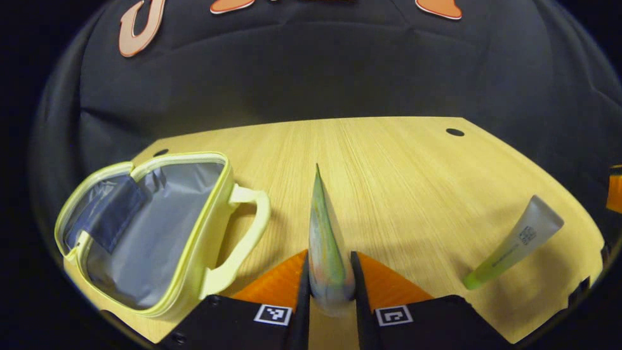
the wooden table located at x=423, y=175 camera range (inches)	12.0
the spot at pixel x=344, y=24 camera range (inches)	14.0
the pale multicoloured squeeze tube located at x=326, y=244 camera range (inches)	4.2
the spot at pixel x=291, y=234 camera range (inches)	9.2
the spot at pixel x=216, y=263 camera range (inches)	7.5
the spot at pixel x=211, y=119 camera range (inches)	22.6
